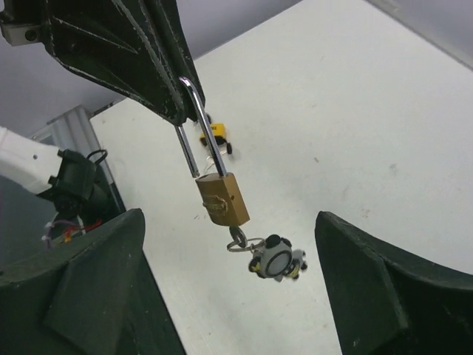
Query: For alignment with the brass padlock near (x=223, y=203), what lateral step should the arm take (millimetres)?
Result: 3 mm to the left.
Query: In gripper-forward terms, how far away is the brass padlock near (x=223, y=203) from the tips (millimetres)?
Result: 11 mm.
